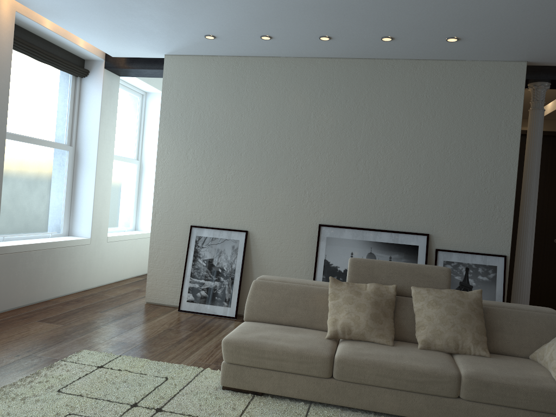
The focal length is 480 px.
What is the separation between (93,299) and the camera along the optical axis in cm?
577

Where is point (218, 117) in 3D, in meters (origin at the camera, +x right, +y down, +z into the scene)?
(-0.70, -1.06, 5.63)

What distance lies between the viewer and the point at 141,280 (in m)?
7.27

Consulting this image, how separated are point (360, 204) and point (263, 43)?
6.62 ft

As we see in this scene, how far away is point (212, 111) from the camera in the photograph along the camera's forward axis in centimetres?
565

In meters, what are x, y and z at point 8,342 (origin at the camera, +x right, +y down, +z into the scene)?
(-2.23, 1.11, 3.99)

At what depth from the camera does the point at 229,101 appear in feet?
18.4

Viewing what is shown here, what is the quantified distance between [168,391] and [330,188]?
114 inches

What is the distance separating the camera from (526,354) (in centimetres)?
338

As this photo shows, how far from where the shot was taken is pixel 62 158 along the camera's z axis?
610cm

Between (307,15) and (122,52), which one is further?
(122,52)

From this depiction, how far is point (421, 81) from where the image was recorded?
16.9 ft

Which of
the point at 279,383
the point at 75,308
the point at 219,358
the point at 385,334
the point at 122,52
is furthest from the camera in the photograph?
the point at 122,52

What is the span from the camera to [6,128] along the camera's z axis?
4730 mm

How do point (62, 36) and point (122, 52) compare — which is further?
point (122, 52)

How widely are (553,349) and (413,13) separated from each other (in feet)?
9.07

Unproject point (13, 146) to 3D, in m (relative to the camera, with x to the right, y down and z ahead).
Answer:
(-2.90, -0.68, 5.28)

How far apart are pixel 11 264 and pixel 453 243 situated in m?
4.60

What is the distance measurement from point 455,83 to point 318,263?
2414 millimetres

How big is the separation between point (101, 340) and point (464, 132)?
4.11m

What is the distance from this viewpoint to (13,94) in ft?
17.3

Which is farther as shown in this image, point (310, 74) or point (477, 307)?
point (310, 74)

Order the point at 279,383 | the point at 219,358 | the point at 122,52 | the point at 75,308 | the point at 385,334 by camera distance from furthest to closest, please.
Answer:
1. the point at 122,52
2. the point at 75,308
3. the point at 219,358
4. the point at 385,334
5. the point at 279,383
